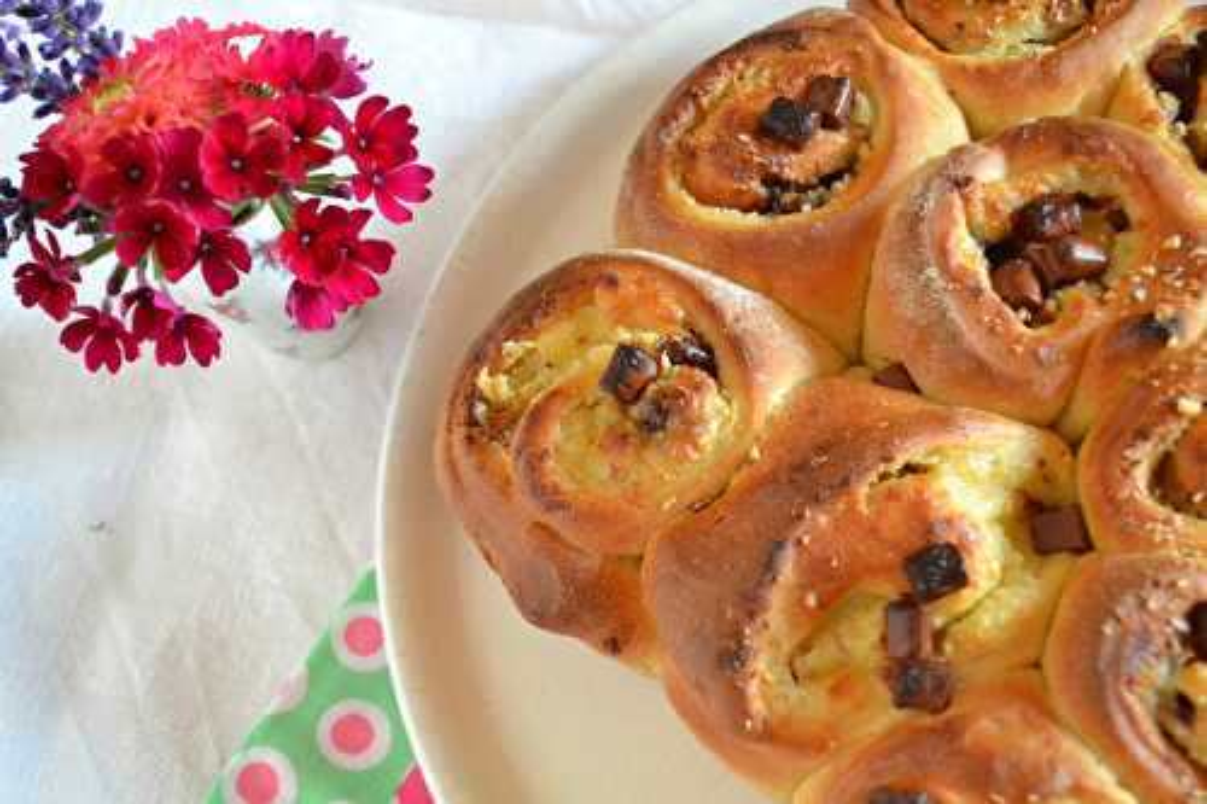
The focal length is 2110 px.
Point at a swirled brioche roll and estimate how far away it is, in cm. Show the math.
Location: (858, 575)
Edge pixels: (674, 701), (1060, 445)
Span in the image = √((1060 - 674)² + (701 - 445)²) = 463 px
Physical span ≈ 9.0 cm
Depth = focal length · physical span / span in the image = 2110 · 9.0 / 463 = 41.0 cm
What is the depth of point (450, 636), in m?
0.499
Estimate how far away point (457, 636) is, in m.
0.500
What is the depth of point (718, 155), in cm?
45.8
